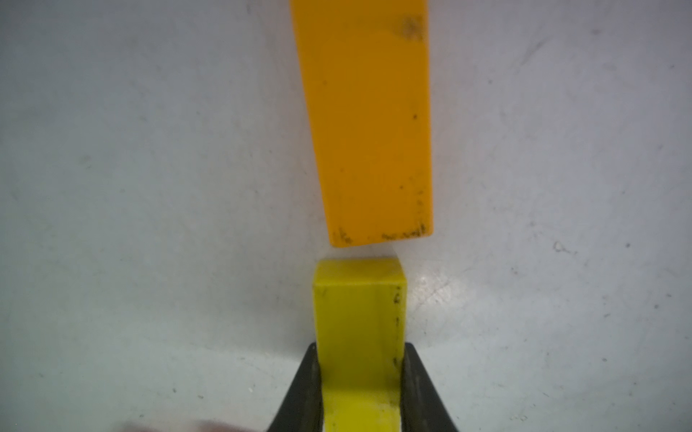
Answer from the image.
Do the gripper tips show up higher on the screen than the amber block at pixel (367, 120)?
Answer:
no
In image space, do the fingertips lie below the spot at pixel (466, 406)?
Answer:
no
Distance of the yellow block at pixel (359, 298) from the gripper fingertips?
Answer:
around 37 millimetres
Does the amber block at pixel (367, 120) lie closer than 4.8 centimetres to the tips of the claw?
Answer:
no
